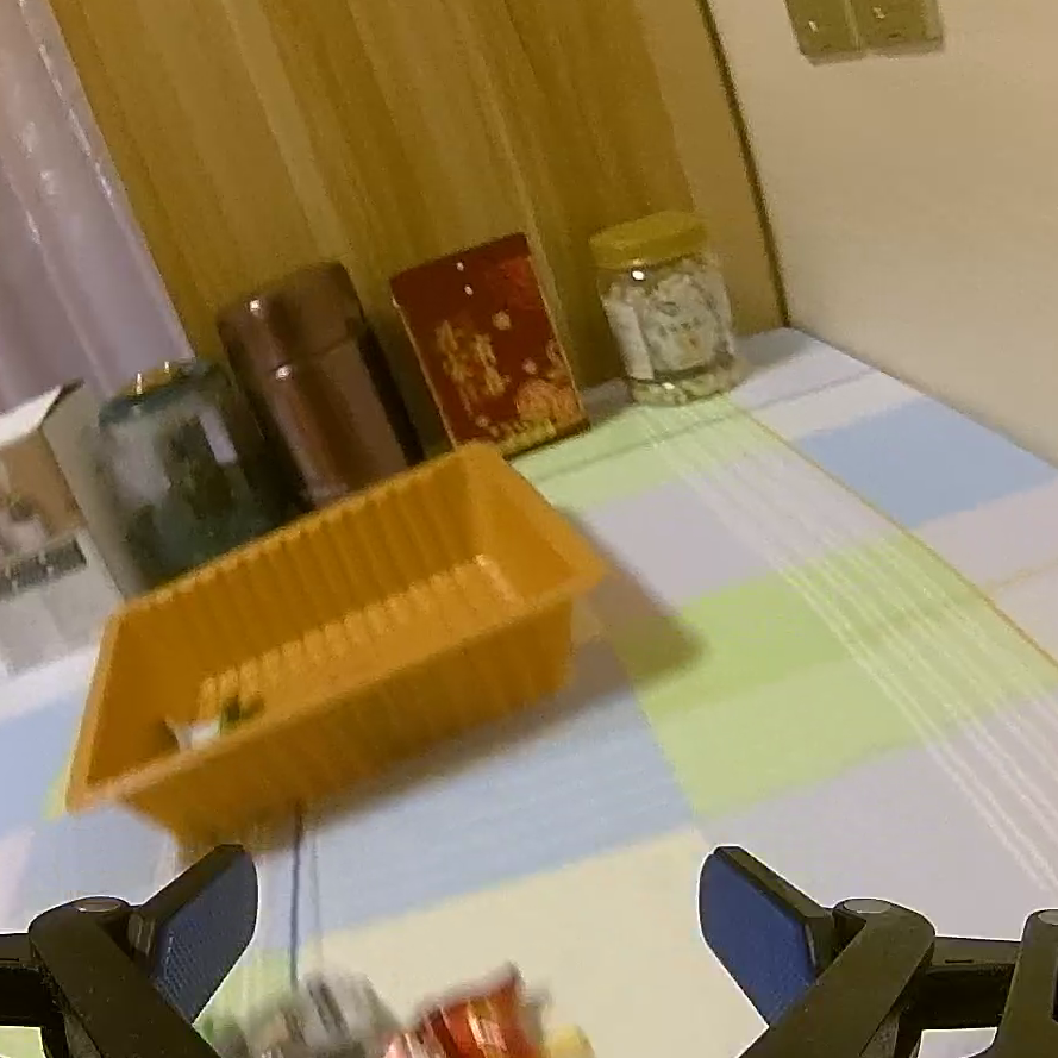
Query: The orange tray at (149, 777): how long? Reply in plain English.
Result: 283 mm end to end.
